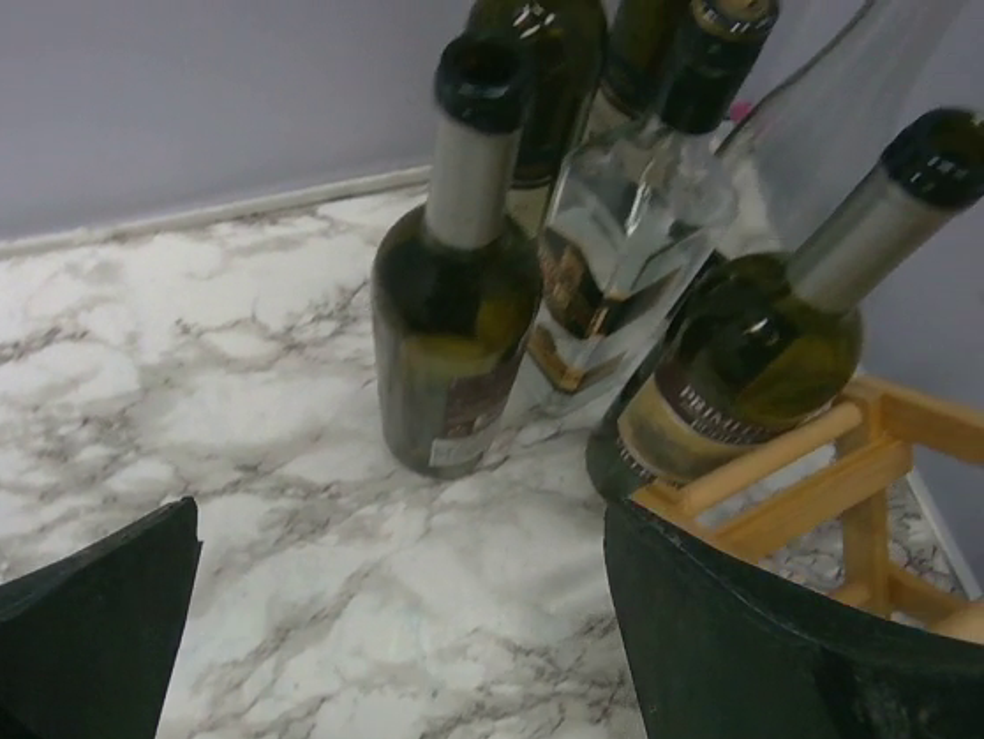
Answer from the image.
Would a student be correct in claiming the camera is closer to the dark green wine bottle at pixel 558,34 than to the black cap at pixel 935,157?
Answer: no
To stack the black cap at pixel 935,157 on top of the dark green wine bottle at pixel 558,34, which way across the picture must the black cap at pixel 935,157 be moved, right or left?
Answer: left
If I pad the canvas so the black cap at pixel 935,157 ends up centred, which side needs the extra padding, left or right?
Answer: right
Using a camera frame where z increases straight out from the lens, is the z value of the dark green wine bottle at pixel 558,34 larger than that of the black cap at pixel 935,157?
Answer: yes
